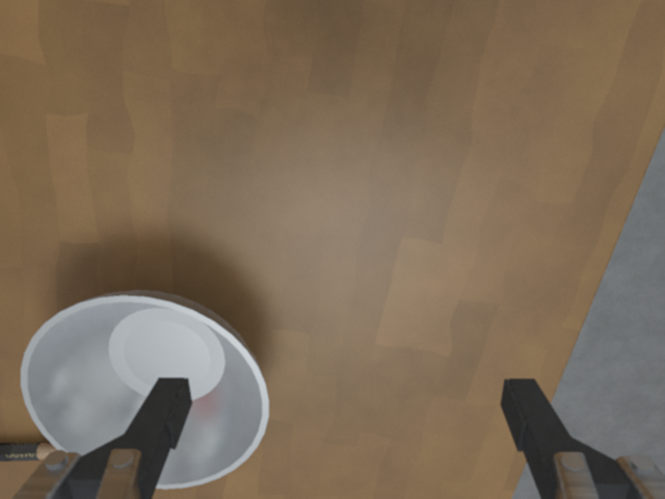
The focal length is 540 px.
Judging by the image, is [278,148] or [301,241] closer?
[278,148]

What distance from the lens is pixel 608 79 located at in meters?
0.229

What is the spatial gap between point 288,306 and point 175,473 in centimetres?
10.8

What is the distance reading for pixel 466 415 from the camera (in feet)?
1.017

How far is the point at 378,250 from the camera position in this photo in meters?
0.265

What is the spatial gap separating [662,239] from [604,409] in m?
0.480

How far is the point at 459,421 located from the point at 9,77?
11.21 inches

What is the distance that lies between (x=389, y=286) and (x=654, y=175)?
1076 millimetres

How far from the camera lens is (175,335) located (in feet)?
0.931

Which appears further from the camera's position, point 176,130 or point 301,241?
point 301,241

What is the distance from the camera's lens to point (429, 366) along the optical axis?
0.295 m

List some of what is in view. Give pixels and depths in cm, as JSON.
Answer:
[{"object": "bowl", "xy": [121, 364], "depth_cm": 29.2}]

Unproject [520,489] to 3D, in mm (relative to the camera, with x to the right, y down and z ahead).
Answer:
(528, 674, 1524)

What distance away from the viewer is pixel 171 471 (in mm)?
288

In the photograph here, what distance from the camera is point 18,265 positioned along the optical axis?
0.891 ft

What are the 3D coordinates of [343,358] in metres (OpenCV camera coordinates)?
(0.006, 0.059, 0.294)

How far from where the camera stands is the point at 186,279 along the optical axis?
0.274 metres

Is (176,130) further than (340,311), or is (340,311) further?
(340,311)
